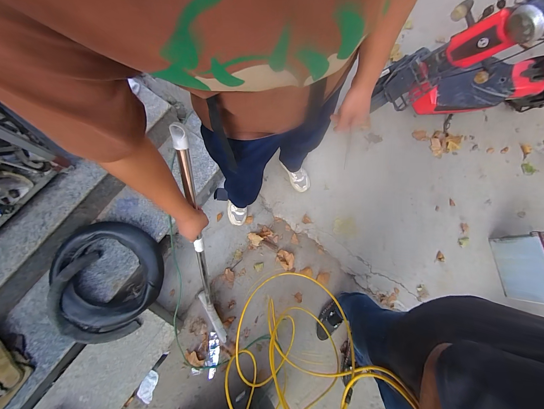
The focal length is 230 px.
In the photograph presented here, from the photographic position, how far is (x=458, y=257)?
52.30 inches

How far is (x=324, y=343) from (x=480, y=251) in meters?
1.040

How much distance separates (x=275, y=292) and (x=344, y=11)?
127.2cm

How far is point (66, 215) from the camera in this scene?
0.944 meters

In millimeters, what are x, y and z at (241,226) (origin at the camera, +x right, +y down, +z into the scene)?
(-178, 129, 1348)

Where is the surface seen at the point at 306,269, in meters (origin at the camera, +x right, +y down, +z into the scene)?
(0.192, 0.367, 1.321)

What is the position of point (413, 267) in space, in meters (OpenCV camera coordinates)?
(0.795, 0.352, 1.320)

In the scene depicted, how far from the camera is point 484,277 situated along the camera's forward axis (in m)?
1.310

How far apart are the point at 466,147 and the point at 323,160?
96.1 centimetres

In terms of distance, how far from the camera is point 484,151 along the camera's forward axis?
152.6cm

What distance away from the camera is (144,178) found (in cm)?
39.5

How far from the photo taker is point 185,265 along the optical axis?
4.055 feet

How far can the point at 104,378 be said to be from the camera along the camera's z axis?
100.0 cm

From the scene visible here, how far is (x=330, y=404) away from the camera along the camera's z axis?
44.85 inches

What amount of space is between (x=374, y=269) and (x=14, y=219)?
1653 millimetres

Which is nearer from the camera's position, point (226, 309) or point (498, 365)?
point (498, 365)

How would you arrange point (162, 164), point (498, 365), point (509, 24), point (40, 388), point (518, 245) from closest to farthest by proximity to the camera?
point (498, 365), point (162, 164), point (509, 24), point (40, 388), point (518, 245)

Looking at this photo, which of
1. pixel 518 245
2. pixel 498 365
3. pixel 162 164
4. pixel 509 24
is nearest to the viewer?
pixel 498 365

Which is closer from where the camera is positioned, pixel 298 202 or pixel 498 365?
pixel 498 365

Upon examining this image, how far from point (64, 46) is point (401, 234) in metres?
1.544

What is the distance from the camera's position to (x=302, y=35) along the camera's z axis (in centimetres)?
22.6

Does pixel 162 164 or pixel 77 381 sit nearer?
pixel 162 164

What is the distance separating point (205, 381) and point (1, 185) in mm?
1177
